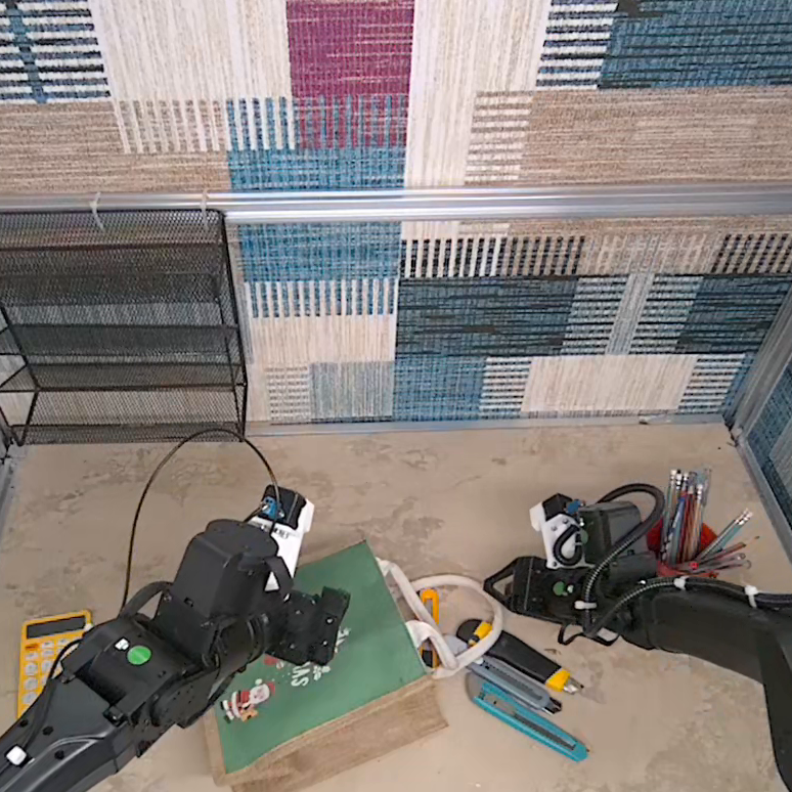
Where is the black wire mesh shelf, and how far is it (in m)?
(80, 324), 1.114 m
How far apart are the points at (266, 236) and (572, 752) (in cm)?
74.2
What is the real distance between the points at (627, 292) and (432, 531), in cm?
43.6
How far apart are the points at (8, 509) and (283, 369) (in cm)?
46.1
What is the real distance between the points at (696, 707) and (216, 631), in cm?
65.8
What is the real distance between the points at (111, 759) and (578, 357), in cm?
94.3
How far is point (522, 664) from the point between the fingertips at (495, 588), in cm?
9.8
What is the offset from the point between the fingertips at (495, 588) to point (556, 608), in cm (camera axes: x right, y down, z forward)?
4.6, 1.0, -10.9
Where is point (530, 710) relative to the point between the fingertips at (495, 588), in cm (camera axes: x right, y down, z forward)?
3.0, 13.9, -5.7
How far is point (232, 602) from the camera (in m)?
0.57
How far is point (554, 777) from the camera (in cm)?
88.4
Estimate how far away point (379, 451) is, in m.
1.20
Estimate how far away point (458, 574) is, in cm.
105.1
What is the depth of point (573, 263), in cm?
106.3
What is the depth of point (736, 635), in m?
0.60
